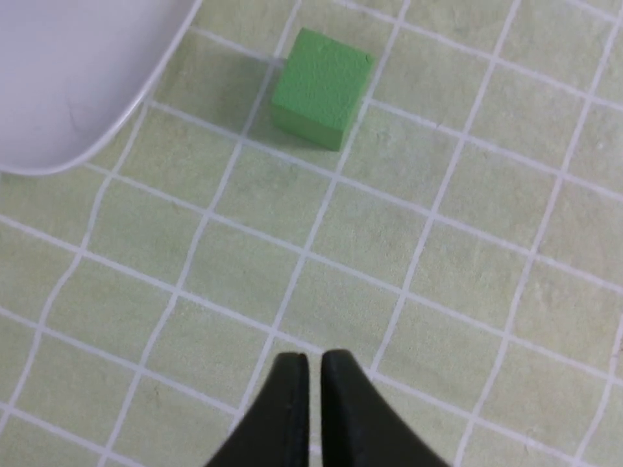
Q1. Using depth, how far is the spot at pixel (93, 113) from the spot at pixel (513, 120)?
Options: 9.3 centimeters | 19.8 centimeters
A1. 19.8 centimeters

Q2. What's the distance from my viewpoint to the spot at pixel (513, 120)?
Options: 28.9 centimeters | 61.8 centimeters
A2. 28.9 centimeters

Q3. Compute the depth of the spot at pixel (126, 142) in camera coordinates.
Options: 13.9 centimeters | 28.1 centimeters
A3. 28.1 centimeters

Q4. The spot at pixel (522, 204) is how far from the camera?
Options: 263.3 centimeters | 59.6 centimeters | 28.4 centimeters | 125.3 centimeters
A4. 28.4 centimeters

Q5. Camera-to-spot at pixel (407, 320) range?
Options: 51.1 centimeters | 14.7 centimeters | 95.1 centimeters | 27.4 centimeters
A5. 27.4 centimeters

Q6. Could you work out the distance between the spot at pixel (522, 204) and the spot at pixel (407, 320)?
Options: 3.9 centimeters | 7.8 centimeters
A6. 7.8 centimeters

